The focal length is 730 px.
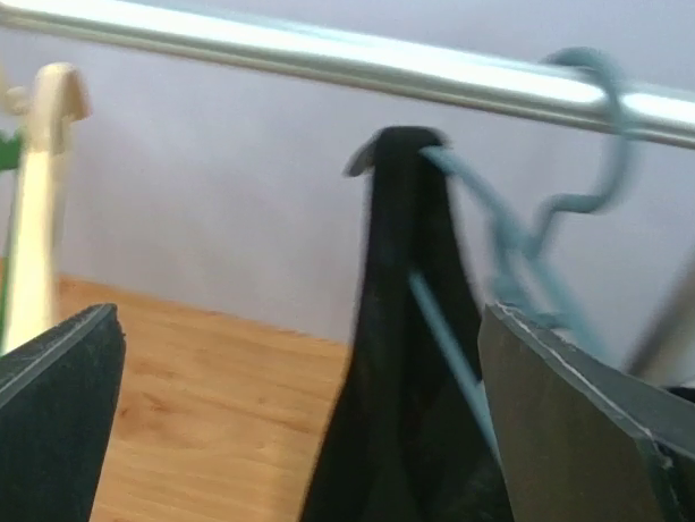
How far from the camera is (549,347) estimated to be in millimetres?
116

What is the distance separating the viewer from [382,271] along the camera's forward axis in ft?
1.39

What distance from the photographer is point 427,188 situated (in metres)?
0.39

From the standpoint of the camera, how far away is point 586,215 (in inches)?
25.32

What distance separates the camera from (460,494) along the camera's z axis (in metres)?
0.39

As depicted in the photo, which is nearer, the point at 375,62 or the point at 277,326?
the point at 375,62

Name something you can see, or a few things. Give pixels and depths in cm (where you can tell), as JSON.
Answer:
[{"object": "rail", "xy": [270, 38], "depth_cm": 25.0}, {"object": "teal hanger", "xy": [534, 246]}]

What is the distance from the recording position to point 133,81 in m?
0.64

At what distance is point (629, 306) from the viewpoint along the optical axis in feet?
2.32

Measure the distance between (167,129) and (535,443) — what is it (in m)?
0.61

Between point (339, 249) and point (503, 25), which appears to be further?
point (339, 249)

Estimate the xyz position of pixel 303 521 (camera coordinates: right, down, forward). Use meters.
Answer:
(-0.033, 0.190, 0.541)

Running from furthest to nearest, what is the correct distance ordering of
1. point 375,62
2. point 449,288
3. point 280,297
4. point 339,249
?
1. point 280,297
2. point 339,249
3. point 449,288
4. point 375,62

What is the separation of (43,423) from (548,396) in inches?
2.94

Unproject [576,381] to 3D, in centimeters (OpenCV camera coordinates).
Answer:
(3.1, 1.6, 10.1)

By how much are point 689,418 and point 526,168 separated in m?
0.55

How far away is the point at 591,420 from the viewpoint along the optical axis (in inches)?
3.74

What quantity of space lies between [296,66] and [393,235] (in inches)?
6.49
